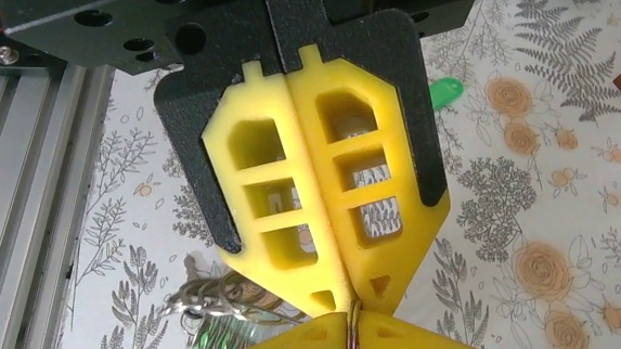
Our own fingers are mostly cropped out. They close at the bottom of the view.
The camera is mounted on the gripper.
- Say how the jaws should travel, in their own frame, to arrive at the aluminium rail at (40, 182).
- Left 0.209 m, down 0.056 m and forward 0.188 m
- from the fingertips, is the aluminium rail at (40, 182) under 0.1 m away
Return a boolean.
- False
